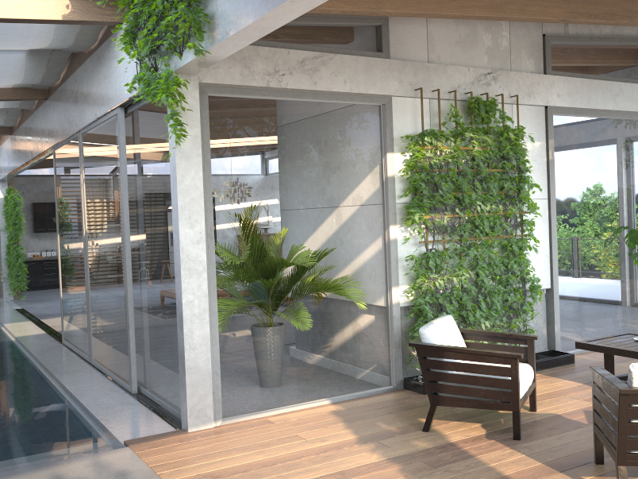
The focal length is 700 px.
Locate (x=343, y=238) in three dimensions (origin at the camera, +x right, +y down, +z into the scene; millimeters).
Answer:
(218, -7, 6109)

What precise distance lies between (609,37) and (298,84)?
4053 millimetres

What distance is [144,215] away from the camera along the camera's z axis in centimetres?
645

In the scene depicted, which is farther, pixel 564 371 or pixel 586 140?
pixel 586 140

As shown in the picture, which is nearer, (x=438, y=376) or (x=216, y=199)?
(x=438, y=376)

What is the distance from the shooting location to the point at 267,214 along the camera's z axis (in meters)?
5.75

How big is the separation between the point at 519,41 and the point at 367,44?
1.86 meters

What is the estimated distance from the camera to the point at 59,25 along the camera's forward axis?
6844 mm

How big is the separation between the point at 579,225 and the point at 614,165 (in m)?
0.90

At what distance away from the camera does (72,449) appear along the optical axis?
212 inches

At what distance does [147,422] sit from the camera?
19.1 feet

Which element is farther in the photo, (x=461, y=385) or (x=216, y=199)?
(x=216, y=199)

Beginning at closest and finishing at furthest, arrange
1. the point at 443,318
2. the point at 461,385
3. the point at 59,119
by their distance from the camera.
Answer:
the point at 461,385 → the point at 443,318 → the point at 59,119

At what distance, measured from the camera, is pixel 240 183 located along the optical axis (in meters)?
5.63

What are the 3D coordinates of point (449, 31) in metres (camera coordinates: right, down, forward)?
(1.24, -1.98, 6.65)

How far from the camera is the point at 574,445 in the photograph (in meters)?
4.66

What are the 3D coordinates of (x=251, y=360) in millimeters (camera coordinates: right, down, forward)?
(-544, 969, 5685)

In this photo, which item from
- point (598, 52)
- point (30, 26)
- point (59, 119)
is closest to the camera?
point (30, 26)

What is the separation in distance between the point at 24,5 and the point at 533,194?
5.08 metres

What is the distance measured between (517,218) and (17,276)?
11.8m

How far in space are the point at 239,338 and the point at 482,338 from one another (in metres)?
1.95

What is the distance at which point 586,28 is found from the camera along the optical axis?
7.63 m

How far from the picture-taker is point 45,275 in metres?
18.7
